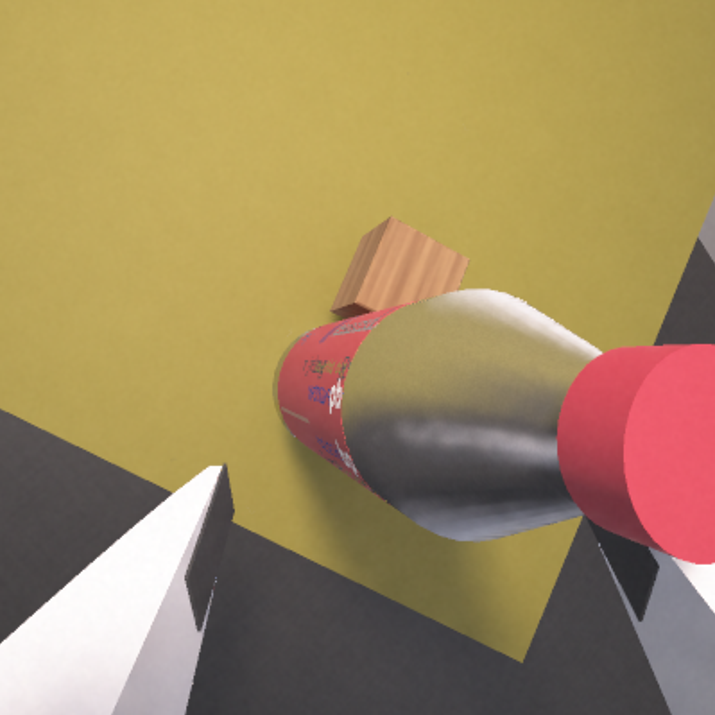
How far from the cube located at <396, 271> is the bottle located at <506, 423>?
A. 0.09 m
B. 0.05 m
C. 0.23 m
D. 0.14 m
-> D
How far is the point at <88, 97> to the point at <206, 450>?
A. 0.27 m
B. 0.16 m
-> B
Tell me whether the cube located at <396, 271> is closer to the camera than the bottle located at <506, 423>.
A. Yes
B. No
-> B
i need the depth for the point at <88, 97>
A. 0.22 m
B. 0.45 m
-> A
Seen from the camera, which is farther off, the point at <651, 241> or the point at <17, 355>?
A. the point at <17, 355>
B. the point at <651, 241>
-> B
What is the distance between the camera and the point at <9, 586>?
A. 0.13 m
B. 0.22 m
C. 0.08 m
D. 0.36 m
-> B
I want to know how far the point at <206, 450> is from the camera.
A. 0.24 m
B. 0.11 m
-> A
